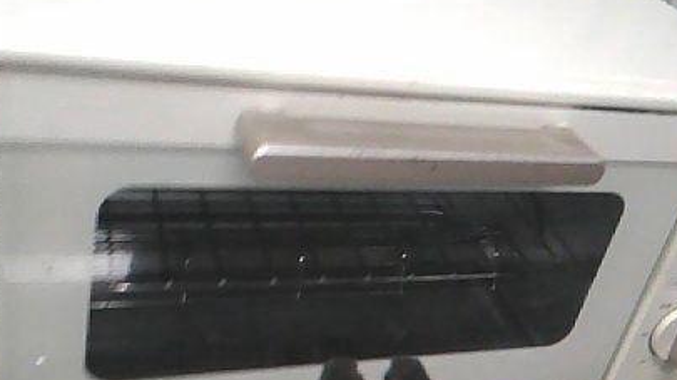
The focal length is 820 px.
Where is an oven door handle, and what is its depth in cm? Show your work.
Pixel: (417, 146)
Endpoints: (417, 190), (420, 123)
Size in pixels = √((420 - 417)² + (190 - 123)²) = 67 px
True size ≈ 2.4 cm
Distance = focal length · true size / size in pixels = 820 · 2.4 / 67 = 29.4 cm
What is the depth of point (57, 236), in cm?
28.1
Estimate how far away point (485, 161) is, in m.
0.282
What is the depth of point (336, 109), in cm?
28.2
